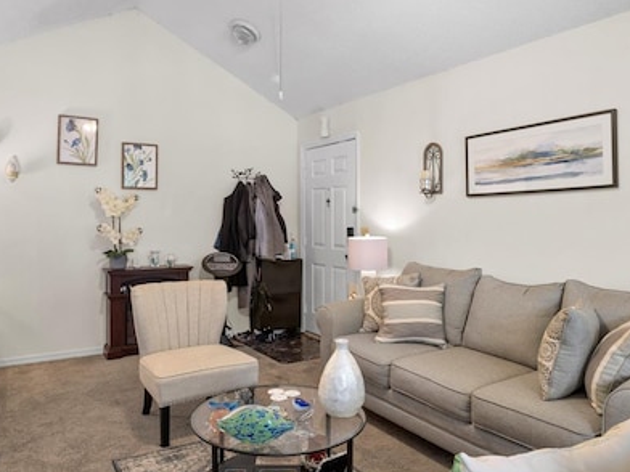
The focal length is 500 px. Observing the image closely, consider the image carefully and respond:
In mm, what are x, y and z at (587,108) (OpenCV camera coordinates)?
(1544, -729, 2846)

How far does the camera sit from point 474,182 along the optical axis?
11.4ft

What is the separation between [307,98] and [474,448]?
140 inches

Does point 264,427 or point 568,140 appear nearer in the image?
point 264,427

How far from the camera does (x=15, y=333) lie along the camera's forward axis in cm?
411

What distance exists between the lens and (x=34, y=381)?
3724 millimetres

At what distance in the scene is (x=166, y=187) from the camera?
187 inches

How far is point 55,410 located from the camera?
10.4ft

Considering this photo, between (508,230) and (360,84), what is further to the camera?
(360,84)

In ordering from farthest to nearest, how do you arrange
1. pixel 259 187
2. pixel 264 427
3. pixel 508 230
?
pixel 259 187 > pixel 508 230 > pixel 264 427

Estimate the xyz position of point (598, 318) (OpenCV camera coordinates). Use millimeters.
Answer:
(1302, 379, 2329)

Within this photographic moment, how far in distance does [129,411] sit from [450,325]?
2116mm

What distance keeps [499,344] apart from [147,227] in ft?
10.7

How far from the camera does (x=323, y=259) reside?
199 inches

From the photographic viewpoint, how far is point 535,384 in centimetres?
238

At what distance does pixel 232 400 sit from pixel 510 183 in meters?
2.20

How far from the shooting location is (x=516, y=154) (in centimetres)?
321

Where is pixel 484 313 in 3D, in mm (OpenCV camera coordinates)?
(994, 456, 2957)

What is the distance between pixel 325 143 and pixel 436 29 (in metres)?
1.89

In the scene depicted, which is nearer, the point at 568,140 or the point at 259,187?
the point at 568,140

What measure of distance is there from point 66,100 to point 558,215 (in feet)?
13.2

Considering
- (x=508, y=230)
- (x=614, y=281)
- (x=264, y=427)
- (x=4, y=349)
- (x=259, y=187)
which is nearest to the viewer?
(x=264, y=427)

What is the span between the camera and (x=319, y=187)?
16.8 feet
